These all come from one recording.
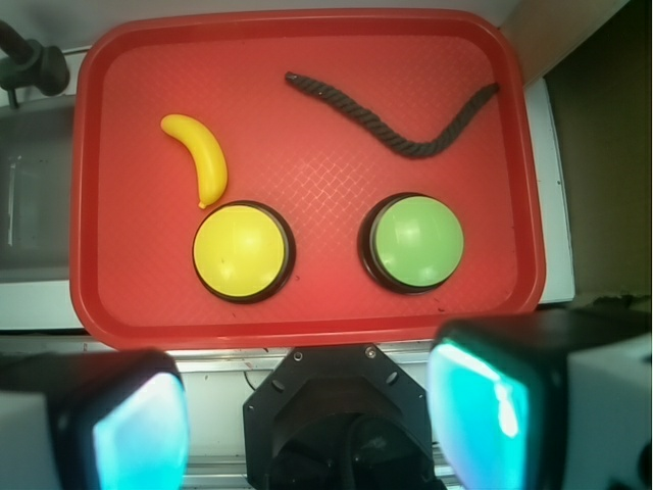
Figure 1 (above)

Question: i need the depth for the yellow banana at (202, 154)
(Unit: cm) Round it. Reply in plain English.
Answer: The yellow banana at (202, 154) sits about 29 cm away.

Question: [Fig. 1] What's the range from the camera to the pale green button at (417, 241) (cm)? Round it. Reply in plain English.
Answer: Looks like 27 cm.

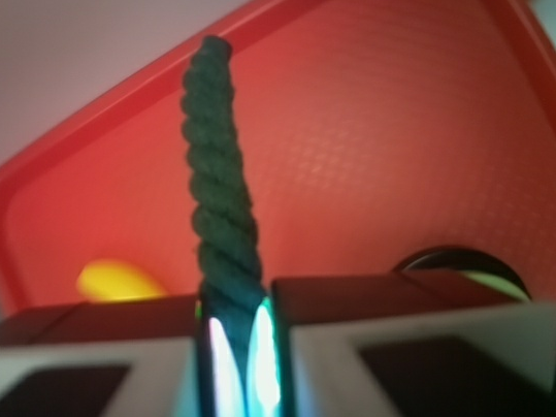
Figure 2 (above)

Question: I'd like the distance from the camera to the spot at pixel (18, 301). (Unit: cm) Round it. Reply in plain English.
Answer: The camera is 24 cm from the spot at pixel (18, 301).

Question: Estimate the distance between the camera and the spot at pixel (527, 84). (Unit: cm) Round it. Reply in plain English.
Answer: Maybe 20 cm.

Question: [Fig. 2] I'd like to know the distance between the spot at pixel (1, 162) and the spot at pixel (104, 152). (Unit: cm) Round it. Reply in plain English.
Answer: Best guess: 9 cm.

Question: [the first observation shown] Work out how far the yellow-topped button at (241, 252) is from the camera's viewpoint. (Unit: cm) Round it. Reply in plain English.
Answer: Close to 26 cm.

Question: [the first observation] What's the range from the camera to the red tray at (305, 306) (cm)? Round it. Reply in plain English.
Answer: 29 cm or so.

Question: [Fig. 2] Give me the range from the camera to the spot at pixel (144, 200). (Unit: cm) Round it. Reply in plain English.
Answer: I'd say 23 cm.

